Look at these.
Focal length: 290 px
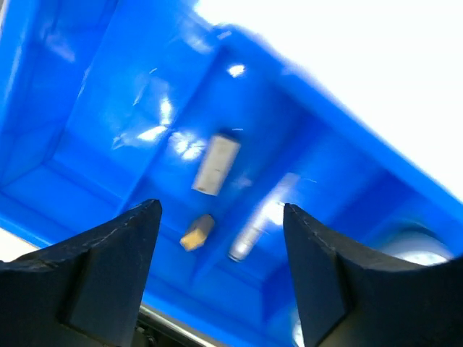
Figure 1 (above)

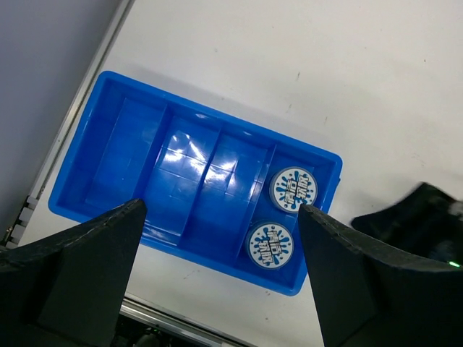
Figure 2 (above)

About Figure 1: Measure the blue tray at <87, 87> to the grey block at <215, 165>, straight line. 0.121 m
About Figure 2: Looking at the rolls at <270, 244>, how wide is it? 0.061 m
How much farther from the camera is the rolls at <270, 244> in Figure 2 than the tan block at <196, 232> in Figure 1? 0.129 m
